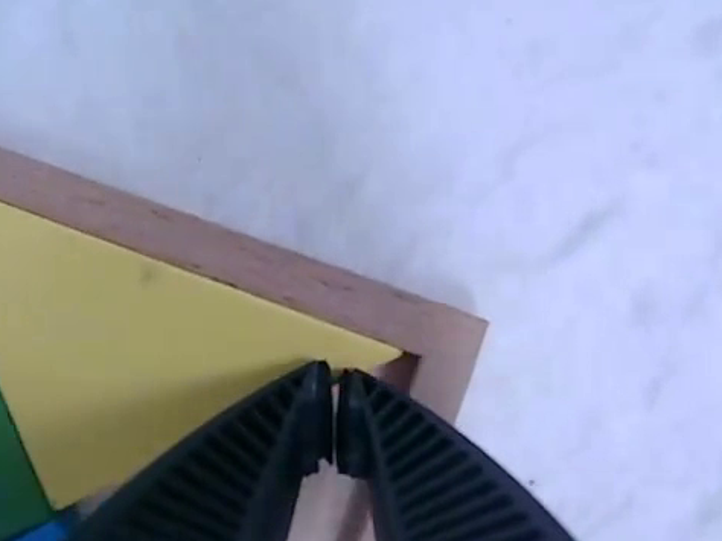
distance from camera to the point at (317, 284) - 12.5cm
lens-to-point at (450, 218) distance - 13.1cm
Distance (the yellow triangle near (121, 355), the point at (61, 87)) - 5.4cm
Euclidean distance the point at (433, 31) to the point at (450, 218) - 3.7cm
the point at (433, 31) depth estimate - 13.4cm
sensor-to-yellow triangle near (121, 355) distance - 12.7cm
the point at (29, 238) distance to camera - 12.7cm
